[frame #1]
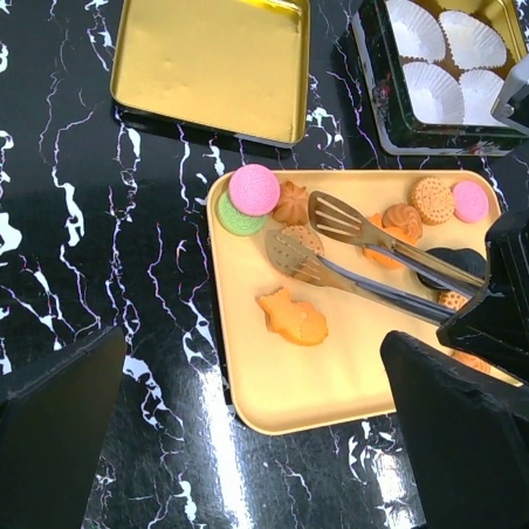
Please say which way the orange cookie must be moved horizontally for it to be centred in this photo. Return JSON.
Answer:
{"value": "left"}
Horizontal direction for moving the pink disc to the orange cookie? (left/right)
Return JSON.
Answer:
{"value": "right"}
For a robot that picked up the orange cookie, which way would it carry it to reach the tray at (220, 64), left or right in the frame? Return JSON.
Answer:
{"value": "left"}
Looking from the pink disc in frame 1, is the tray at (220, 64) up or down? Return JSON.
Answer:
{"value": "up"}
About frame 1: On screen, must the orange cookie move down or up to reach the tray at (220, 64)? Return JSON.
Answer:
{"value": "up"}
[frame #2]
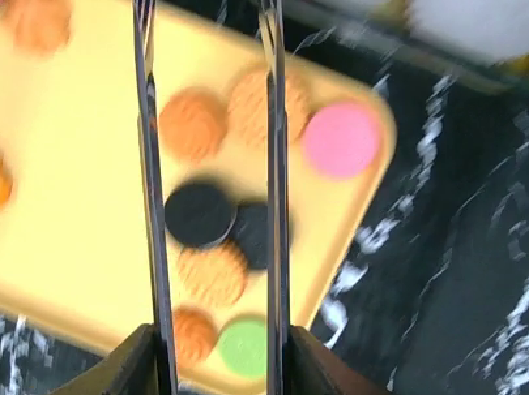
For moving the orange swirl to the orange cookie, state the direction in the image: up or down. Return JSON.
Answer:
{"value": "down"}
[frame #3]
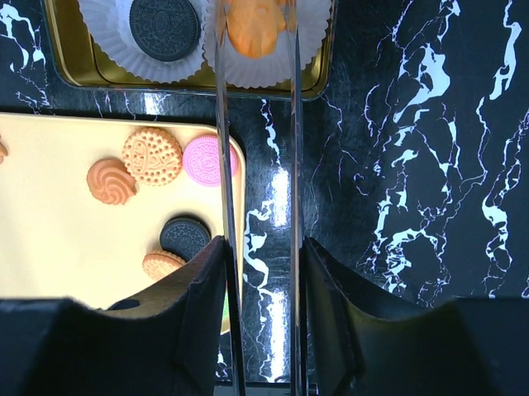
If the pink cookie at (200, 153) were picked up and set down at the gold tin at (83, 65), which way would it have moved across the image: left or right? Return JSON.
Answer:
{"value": "left"}
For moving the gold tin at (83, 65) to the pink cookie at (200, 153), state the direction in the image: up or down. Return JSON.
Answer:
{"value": "down"}
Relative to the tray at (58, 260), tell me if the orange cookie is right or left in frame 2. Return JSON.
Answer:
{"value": "right"}
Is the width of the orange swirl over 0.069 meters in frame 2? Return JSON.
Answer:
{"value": false}
